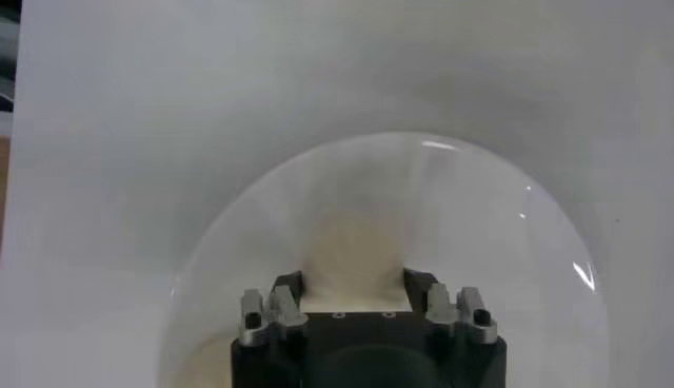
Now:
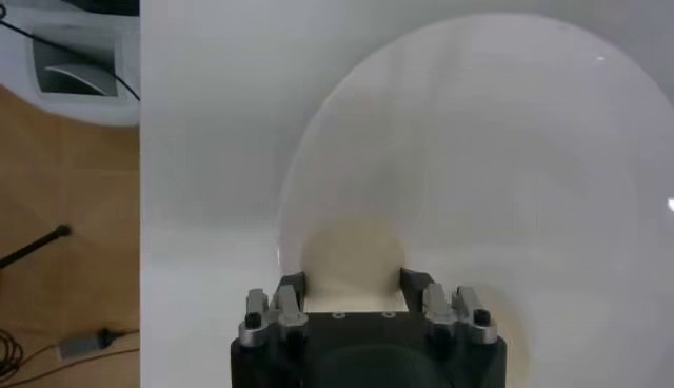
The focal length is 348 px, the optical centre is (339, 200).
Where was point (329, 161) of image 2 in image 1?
[225, 274]
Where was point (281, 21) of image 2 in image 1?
[185, 111]
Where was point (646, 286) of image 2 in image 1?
out of view
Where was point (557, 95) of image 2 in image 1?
[474, 211]
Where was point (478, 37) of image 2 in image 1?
[394, 151]
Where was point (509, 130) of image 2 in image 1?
[424, 243]
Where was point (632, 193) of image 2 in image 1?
[543, 312]
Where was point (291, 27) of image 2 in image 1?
[195, 119]
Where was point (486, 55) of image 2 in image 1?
[402, 168]
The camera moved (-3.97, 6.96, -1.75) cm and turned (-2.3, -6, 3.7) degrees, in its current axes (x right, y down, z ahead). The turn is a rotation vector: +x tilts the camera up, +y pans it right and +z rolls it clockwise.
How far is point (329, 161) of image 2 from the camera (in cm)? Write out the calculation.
In image 1: (225, 274)
Lens distortion: small
Corrected for the turn = (225, 274) rotated by (2.3, 6, -3.7) degrees = (269, 263)
Parallax in y = 263 - 161 = 102 px
Pixels from centre = 263 - 200 = 63 px
Depth = (focal length · move down - pixels from centre · move ahead) / parallax = (348 · 6.96 - 63 · (-1.75)) / 102 = (2422.08 - (-110.25)) / 102 = 2532.33 / 102 = 24.8 cm
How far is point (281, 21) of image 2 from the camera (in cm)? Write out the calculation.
In image 1: (185, 111)
Lens distortion: small
Corrected for the turn = (185, 111) rotated by (2.3, 6, -3.7) degrees = (220, 109)
Parallax in y = 109 - 21 = 88 px
Pixels from centre = 109 - 200 = -91 px
Depth = (focal length · move down - pixels from centre · move ahead) / parallax = (348 · 6.96 - (-91) · (-1.75)) / 88 = (2422.08 - 159.25) / 88 = 2262.83 / 88 = 25.7 cm
